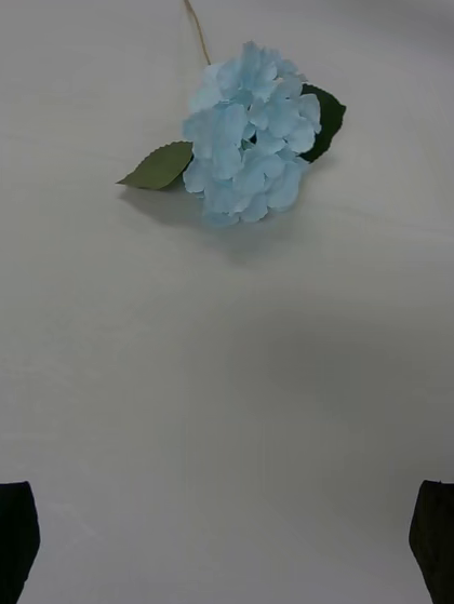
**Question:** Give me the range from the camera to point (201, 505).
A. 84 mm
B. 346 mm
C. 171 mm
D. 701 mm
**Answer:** B.

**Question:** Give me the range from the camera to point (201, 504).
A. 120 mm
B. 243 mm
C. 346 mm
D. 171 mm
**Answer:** C.

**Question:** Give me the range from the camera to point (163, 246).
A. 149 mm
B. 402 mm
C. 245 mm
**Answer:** B.

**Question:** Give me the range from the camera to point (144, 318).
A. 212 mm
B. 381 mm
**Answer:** B.

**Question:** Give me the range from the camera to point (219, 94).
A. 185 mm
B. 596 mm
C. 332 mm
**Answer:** C.

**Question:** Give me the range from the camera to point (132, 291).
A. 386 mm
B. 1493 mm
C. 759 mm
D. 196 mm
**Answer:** A.

